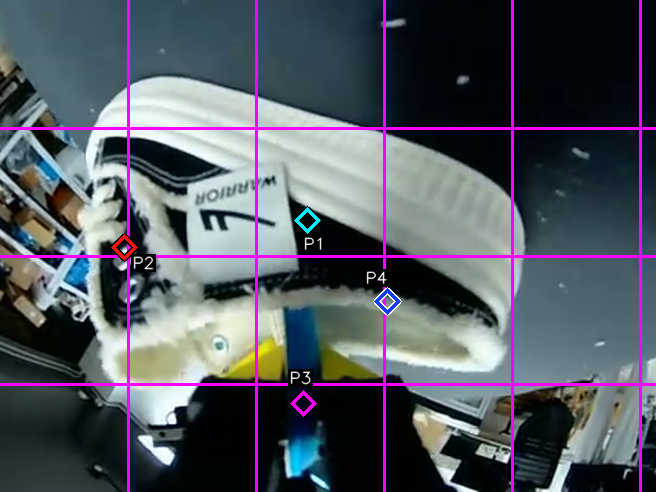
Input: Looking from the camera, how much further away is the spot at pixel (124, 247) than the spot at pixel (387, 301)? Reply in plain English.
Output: The range offset of the spot at pixel (124, 247) beyond the spot at pixel (387, 301) is 2.3 centimeters.
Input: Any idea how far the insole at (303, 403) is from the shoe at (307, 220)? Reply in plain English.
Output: The real-world distance between the insole at (303, 403) and the shoe at (307, 220) is approximately 5.6 centimeters.
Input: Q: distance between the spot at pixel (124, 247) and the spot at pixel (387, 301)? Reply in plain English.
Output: The spot at pixel (387, 301) lies at a distance from the spot at pixel (124, 247) of about 10.1 centimeters.
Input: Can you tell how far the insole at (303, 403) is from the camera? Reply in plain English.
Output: Along the camera's viewing axis, the insole at (303, 403) is 8.5 centimeters out.
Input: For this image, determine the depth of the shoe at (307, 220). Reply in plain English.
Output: The estimated depth of the shoe at (307, 220) from the camera is 9.6 centimeters.
